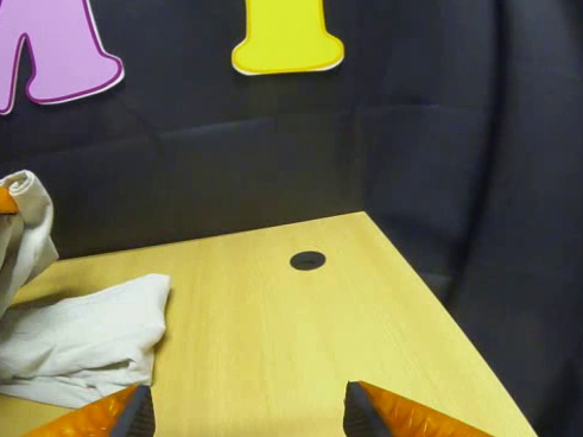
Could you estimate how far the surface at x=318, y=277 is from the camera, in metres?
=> 0.540 metres.
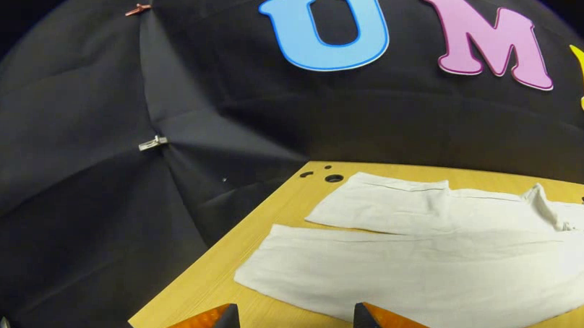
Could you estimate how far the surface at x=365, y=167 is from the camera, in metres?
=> 0.716 metres.
